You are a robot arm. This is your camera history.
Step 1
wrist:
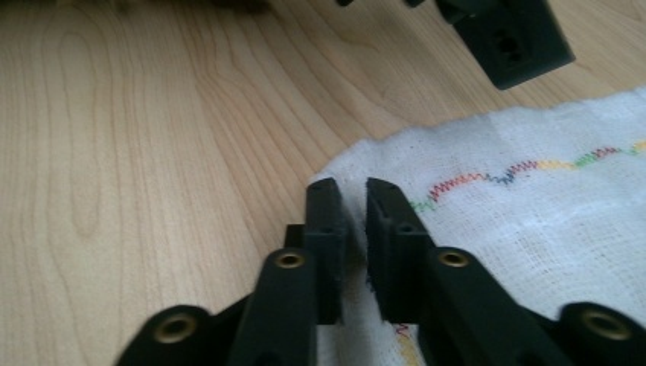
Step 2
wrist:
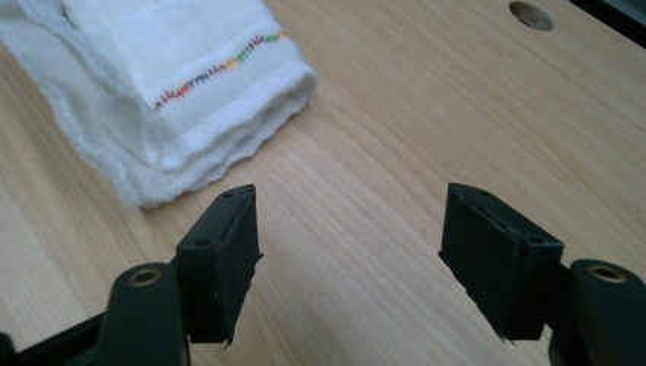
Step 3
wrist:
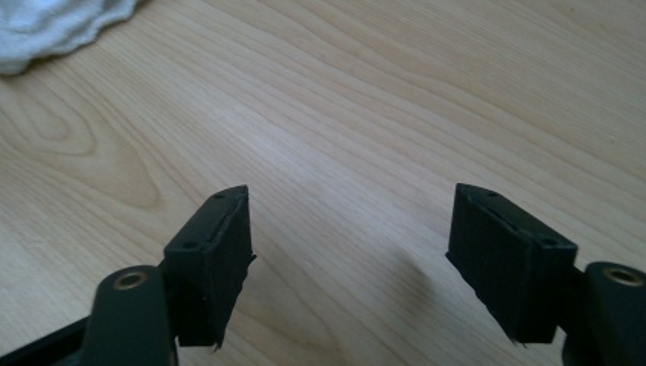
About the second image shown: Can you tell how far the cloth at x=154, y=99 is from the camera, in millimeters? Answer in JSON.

{"value_mm": 160}

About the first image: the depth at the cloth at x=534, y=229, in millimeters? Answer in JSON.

{"value_mm": 93}

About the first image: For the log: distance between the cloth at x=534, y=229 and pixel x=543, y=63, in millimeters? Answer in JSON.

{"value_mm": 54}

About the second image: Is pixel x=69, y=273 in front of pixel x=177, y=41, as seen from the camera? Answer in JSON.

{"value": true}

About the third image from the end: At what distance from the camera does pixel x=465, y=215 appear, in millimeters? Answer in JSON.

{"value_mm": 95}

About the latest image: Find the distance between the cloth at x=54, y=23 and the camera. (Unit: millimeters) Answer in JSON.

{"value_mm": 147}

